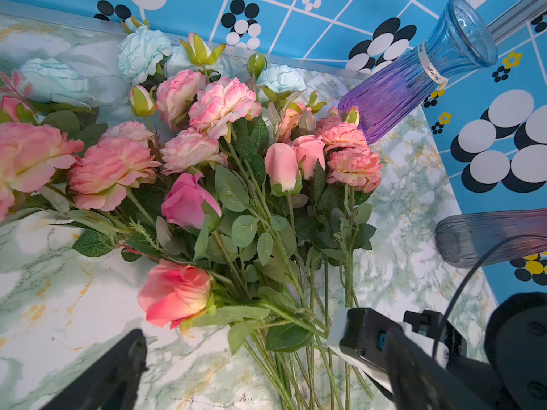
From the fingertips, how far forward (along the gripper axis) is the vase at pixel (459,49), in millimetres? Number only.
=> 293
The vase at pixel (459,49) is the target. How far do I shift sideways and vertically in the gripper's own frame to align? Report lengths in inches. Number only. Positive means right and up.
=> [9.9, 4.5]
